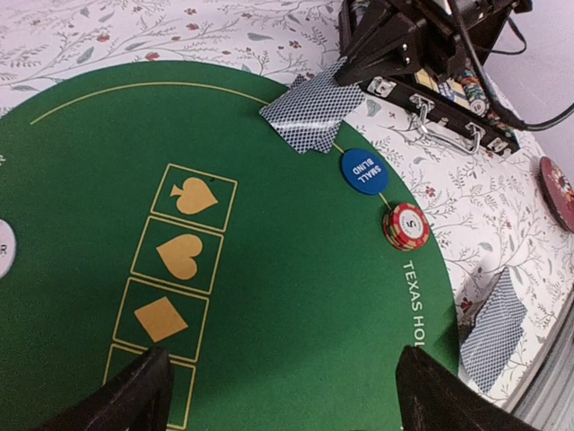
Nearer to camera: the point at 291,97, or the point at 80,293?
the point at 80,293
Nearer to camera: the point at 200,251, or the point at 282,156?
the point at 200,251
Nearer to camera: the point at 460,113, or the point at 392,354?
the point at 392,354
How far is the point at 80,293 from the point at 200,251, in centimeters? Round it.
9 centimetres
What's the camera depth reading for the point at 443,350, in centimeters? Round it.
22 centimetres
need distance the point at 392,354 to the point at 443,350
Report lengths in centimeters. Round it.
6 centimetres
